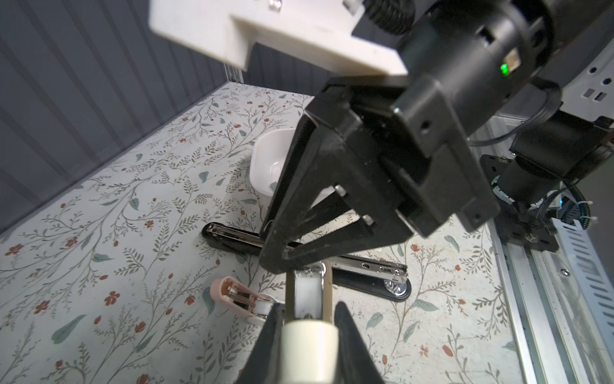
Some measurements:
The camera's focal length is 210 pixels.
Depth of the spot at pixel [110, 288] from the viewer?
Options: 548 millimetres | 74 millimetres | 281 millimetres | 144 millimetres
281 millimetres
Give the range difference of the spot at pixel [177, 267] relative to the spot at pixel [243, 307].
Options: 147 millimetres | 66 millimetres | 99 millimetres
66 millimetres
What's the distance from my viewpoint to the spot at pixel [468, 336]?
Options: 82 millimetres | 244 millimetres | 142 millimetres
244 millimetres
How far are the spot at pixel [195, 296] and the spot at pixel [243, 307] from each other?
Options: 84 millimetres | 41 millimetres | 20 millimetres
84 millimetres
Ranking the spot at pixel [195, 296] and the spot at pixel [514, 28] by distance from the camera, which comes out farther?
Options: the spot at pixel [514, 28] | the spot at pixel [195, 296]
the spot at pixel [195, 296]
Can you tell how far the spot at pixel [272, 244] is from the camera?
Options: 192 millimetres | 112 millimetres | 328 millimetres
112 millimetres
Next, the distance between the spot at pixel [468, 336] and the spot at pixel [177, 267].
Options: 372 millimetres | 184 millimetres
372 millimetres
